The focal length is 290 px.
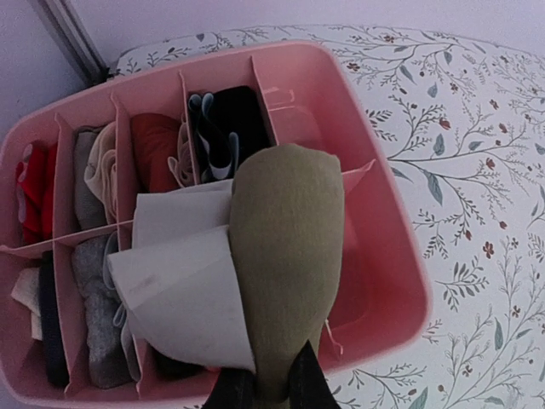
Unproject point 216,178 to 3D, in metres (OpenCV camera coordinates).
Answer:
(-0.037, -0.015, 0.201)

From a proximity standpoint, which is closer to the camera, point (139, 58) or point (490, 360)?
point (490, 360)

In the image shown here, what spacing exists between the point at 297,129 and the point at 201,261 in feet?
0.715

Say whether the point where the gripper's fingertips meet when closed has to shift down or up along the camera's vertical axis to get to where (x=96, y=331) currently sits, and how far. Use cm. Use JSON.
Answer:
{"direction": "down", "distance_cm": 3.8}

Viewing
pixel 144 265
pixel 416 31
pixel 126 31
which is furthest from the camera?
pixel 416 31

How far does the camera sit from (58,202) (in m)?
0.186

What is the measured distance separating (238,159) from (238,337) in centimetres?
14.6

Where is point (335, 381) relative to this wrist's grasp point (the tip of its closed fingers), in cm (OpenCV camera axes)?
(5.4, 9.7, 11.0)

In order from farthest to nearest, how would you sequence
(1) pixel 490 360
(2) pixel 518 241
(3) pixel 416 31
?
(3) pixel 416 31 → (2) pixel 518 241 → (1) pixel 490 360

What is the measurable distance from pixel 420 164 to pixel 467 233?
0.086 metres

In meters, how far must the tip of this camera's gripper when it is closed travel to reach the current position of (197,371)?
0.114

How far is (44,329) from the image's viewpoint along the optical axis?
0.522 ft

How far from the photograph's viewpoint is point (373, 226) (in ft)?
0.655

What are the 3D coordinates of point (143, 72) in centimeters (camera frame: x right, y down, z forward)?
(-10.1, -10.2, 20.2)

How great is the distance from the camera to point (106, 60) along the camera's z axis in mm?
332

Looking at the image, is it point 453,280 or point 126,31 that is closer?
point 453,280

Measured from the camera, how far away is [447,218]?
0.251m

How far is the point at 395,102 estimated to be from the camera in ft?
0.969

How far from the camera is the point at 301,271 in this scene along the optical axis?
0.076m

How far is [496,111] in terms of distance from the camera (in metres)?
0.301

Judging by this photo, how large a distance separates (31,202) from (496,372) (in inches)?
18.42

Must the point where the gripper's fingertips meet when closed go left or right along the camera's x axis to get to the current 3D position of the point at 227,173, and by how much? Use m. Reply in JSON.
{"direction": "left", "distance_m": 0.030}

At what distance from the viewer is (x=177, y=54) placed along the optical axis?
318 mm

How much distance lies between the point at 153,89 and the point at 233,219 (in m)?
0.186

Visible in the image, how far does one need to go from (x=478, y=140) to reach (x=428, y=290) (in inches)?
9.57

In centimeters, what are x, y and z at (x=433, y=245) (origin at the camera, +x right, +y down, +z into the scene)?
(15.3, 4.3, 24.1)

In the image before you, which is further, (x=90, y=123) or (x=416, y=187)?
(x=416, y=187)
